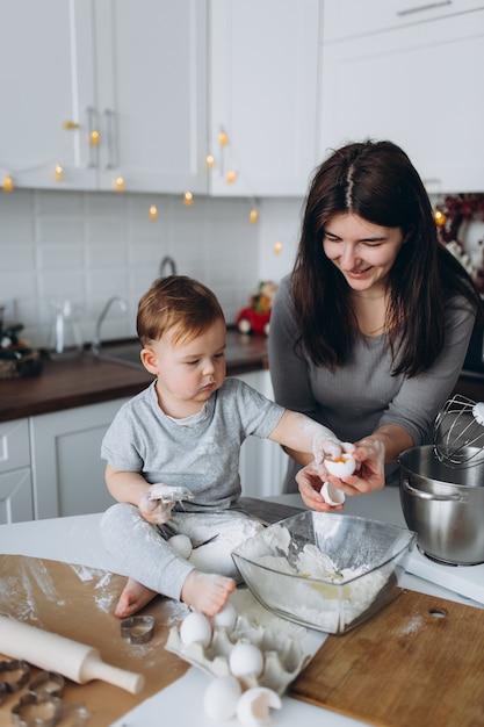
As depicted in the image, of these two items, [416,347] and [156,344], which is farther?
[416,347]

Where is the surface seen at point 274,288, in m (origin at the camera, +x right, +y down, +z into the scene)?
(0.13, -0.31, 2.97)

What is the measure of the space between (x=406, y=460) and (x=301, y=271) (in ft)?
1.61

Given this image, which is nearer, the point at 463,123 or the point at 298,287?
the point at 298,287

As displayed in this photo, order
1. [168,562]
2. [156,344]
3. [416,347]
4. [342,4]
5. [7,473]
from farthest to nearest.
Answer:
[342,4], [7,473], [416,347], [156,344], [168,562]

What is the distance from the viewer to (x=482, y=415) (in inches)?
40.3

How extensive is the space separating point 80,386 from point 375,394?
90cm

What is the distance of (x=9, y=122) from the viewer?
6.55 ft

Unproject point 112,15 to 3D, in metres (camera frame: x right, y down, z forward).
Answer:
(-0.40, -1.06, 2.20)

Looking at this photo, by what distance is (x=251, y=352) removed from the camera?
254cm

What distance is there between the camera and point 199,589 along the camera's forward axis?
0.86 metres

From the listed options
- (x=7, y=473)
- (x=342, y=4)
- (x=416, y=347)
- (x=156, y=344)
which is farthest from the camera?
(x=342, y=4)

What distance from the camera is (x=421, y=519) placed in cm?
100

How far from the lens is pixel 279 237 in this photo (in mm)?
3121

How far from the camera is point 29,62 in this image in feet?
6.59

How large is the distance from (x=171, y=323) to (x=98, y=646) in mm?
452

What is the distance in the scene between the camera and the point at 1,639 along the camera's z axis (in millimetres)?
787

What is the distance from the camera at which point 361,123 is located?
2303 millimetres

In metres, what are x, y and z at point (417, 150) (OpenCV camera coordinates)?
(0.54, -0.65, 2.20)

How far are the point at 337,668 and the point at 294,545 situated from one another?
235 millimetres

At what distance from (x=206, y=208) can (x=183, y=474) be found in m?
2.01

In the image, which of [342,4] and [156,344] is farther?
[342,4]

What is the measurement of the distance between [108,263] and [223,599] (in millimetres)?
1966
